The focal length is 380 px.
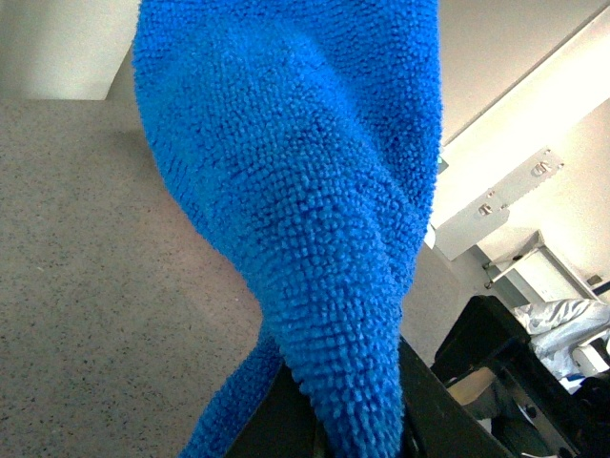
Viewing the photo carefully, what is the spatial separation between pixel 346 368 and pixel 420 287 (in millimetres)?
807

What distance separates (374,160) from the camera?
0.08 m

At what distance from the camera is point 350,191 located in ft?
0.24

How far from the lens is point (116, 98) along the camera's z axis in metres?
0.55

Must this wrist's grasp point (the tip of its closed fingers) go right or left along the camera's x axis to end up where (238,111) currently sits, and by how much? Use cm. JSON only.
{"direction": "left", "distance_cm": 2.3}

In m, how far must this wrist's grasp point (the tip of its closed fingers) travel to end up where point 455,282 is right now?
0.98

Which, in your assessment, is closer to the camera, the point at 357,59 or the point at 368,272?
the point at 368,272

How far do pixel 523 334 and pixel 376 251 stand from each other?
0.591 feet

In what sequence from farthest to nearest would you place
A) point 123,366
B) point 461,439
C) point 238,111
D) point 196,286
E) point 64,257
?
point 196,286 > point 64,257 > point 123,366 > point 238,111 > point 461,439

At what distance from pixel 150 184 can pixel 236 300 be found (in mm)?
188

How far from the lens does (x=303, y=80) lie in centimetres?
8.9

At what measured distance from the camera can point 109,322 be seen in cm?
33.4

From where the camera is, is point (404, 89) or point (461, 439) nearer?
point (461, 439)

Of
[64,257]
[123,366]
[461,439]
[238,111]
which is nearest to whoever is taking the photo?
[461,439]

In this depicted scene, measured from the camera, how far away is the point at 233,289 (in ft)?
1.50

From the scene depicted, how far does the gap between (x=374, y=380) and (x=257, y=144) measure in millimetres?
50

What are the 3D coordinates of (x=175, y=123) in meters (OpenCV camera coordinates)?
(-0.031, -0.026, 0.090)

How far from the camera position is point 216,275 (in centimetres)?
45.7

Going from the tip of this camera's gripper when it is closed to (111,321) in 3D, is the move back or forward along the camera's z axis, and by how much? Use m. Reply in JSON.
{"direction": "forward", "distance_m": 0.234}

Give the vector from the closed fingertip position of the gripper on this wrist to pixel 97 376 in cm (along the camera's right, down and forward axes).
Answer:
(-17.4, 9.1, 19.8)

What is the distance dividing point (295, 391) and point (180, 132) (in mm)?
63

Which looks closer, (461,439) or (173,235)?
(461,439)

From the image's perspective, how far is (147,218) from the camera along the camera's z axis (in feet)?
1.46

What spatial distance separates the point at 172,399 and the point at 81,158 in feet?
0.97

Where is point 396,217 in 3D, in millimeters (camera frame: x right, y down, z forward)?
(20, -4, 81)

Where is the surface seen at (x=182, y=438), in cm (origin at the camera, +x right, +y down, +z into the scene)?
(-10.0, 16.8, 31.0)

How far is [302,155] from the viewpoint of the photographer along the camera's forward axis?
0.249ft
